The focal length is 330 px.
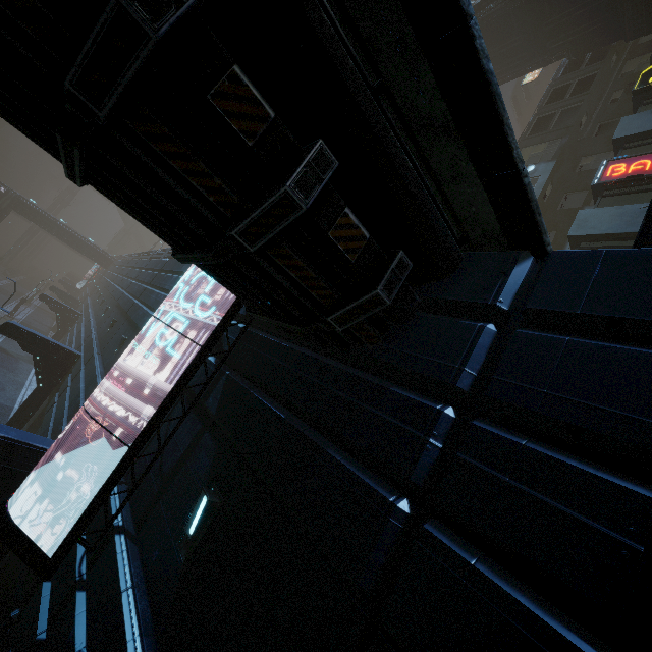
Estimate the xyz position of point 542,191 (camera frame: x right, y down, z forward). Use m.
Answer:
(12.35, -7.70, 18.59)

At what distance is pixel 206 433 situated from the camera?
583 cm

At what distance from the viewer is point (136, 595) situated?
4504 mm

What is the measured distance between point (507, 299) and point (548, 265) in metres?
0.47

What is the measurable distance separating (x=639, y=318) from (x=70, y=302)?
52.3 metres

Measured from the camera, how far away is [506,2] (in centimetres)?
2173

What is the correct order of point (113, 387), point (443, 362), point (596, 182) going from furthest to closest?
point (596, 182)
point (113, 387)
point (443, 362)

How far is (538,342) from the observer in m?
2.81

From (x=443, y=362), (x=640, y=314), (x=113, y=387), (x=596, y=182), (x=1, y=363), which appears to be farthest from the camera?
(x=1, y=363)

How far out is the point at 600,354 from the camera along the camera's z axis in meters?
2.47

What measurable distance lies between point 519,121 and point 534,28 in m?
22.0

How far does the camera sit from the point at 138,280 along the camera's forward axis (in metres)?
21.1

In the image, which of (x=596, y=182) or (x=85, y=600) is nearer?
(x=85, y=600)

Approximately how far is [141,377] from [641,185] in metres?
20.0

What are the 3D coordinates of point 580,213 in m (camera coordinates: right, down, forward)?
(11.21, -4.96, 14.38)

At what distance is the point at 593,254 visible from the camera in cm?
294

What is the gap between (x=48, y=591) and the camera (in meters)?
6.00

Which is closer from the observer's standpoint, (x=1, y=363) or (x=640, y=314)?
(x=640, y=314)

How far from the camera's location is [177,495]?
533cm

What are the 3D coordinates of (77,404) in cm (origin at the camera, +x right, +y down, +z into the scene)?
(-939, 299, 1234)

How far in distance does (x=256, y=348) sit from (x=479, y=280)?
3.89 meters

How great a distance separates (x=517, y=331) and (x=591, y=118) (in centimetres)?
2717

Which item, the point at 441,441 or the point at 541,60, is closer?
the point at 441,441
